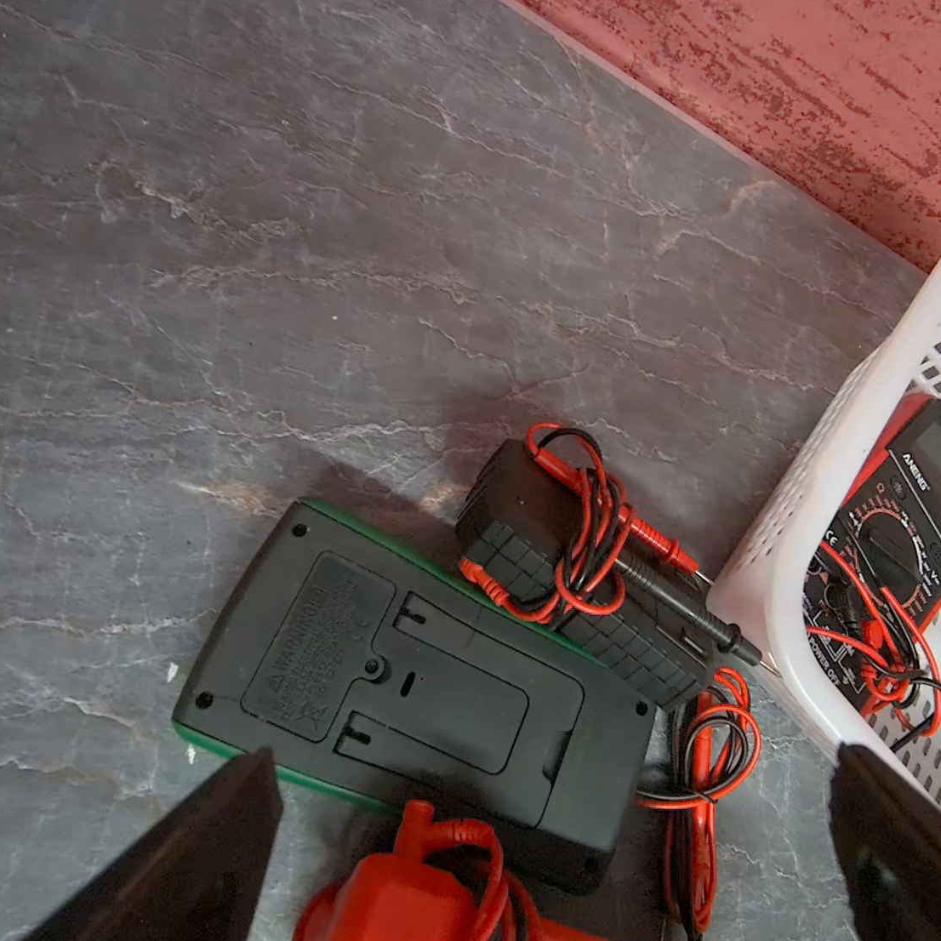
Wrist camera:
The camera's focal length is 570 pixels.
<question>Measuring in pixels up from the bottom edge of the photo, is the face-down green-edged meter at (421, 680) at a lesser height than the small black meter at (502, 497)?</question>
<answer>yes</answer>
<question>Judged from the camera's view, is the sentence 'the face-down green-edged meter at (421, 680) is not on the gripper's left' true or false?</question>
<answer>false</answer>
